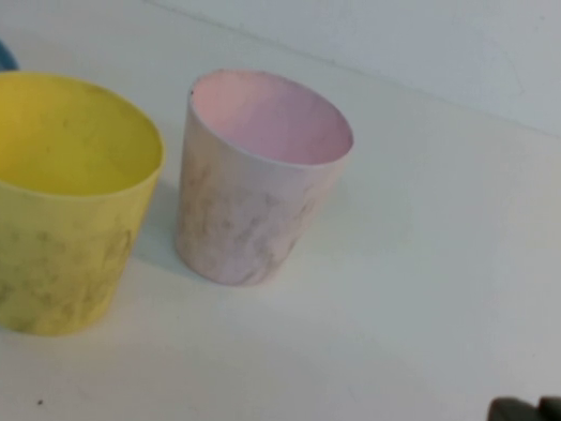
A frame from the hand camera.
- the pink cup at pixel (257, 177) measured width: 7.8 cm.
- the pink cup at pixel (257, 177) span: 12.0 cm.
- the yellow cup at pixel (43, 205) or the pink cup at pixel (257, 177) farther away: The pink cup.
